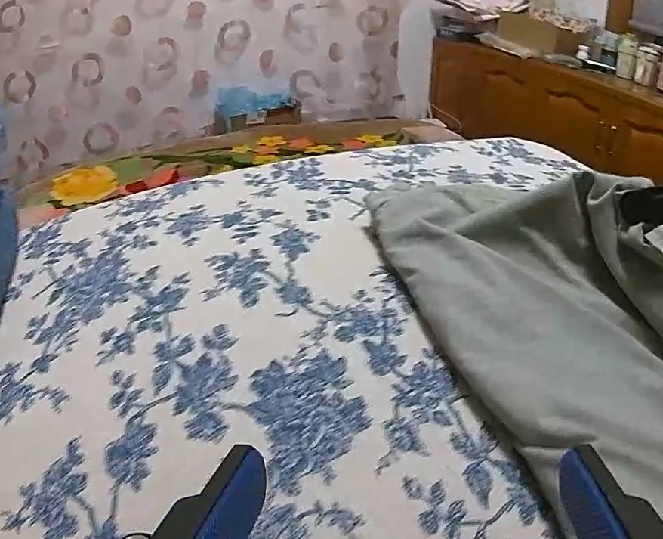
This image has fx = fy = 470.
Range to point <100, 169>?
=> 1.21 meters.
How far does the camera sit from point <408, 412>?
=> 0.18 meters.
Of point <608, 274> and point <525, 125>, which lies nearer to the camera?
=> Going with point <608, 274>.
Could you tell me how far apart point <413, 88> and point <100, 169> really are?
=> Estimated: 1.52 meters.
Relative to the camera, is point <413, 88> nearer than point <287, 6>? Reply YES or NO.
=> NO.
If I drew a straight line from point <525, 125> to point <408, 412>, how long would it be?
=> It comes to 1.73 meters.
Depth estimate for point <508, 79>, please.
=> Around 1.66 meters.
